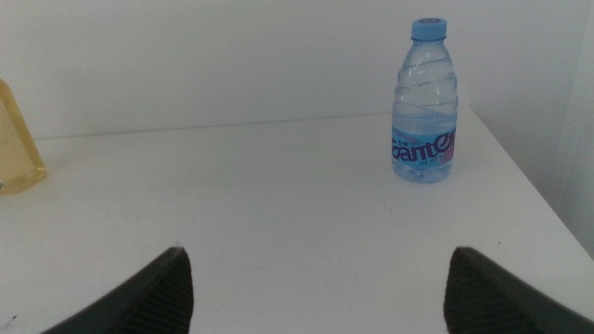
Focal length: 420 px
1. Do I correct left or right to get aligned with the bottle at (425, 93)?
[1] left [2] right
2
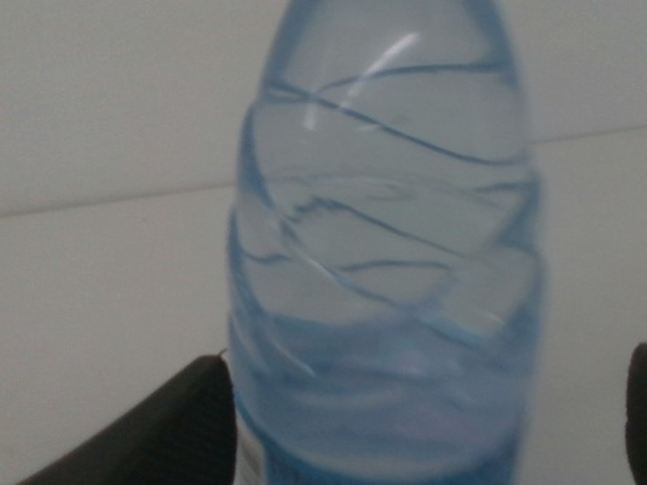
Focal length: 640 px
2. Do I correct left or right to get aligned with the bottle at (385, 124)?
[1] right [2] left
2
